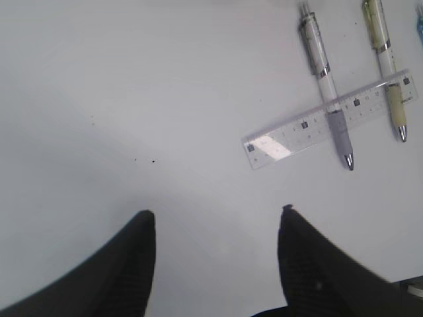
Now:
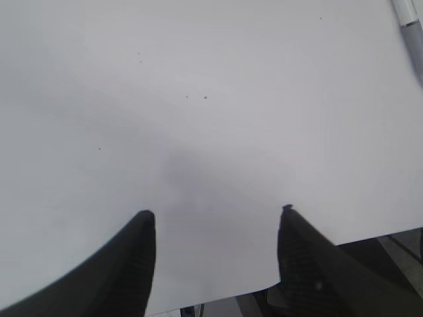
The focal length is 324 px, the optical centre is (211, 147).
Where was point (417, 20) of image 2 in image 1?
[340, 110]
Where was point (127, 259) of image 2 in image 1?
on the gripper
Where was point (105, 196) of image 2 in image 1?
[40, 251]
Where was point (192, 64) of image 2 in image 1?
[144, 127]
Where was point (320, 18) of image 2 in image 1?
[262, 99]
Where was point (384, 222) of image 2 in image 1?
hidden
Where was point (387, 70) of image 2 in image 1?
[316, 148]
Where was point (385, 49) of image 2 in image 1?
[314, 130]
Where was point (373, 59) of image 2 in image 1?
[304, 138]
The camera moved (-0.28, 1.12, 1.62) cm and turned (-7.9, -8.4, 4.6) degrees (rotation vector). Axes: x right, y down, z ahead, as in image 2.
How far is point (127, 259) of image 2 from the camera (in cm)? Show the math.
Same point in image 1: it moves with the camera, so can't triangulate
Estimated depth ≈ 8.6 cm
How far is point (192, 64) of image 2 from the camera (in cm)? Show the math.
Same point in image 1: (144, 127)
Lens distortion: small
Corrected for the turn = (144, 127) rotated by (7.9, 8.4, -4.6) degrees = (189, 86)
Shift in y = 86 − 64 = 22 px
Pixels from centre = 86 − 147 = -61 px
Depth = (focal length × move down − pixels from centre × move ahead) ÷ shift = (324 × 1.12 − (-61) × 1.62) ÷ 22 = (362.88 − (-98.82)) ÷ 22 = 461.7 ÷ 22 = 21.0 cm
